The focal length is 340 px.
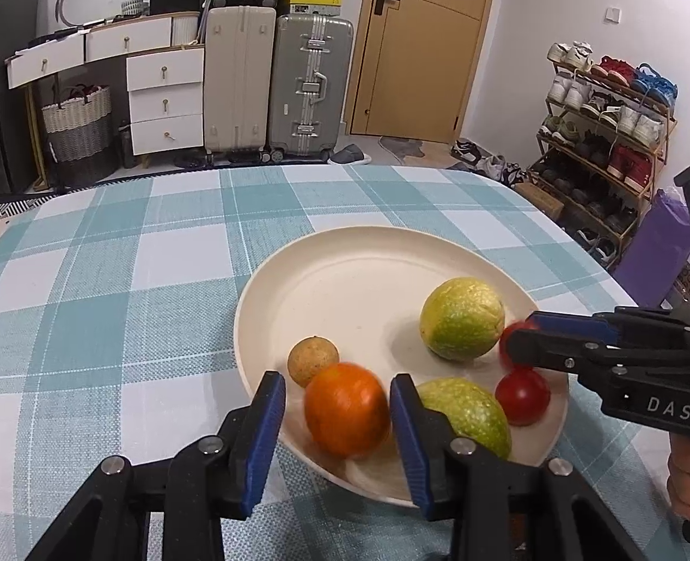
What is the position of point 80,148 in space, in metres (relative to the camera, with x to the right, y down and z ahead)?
(-1.184, -0.615, 1.071)

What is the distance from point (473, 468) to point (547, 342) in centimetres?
11.0

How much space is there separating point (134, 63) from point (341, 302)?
148.0 centimetres

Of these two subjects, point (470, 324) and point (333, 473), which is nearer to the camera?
point (333, 473)

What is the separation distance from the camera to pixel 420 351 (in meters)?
0.198

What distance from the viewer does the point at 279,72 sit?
1255 millimetres

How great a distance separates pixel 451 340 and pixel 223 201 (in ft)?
0.809

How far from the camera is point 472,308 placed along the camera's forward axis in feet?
0.545

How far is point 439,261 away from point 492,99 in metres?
2.356

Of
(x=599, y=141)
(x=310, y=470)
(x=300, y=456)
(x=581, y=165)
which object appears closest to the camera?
(x=300, y=456)

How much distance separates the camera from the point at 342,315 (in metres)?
0.209

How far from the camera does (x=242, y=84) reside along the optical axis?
1247mm

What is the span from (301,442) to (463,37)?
2583mm

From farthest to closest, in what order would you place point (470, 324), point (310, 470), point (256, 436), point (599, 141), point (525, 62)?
point (525, 62)
point (599, 141)
point (470, 324)
point (310, 470)
point (256, 436)

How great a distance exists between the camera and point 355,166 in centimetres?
41.9

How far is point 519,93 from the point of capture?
5.684 ft

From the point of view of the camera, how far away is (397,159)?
6.014 feet

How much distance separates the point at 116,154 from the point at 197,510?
177.8cm

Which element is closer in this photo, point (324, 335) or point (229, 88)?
point (324, 335)

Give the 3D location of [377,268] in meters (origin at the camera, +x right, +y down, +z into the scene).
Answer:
(0.024, -0.009, 0.245)

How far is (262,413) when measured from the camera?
8.9 cm

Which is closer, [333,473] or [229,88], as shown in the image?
[333,473]

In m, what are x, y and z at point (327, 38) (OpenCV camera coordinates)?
(-0.072, -1.062, 1.191)
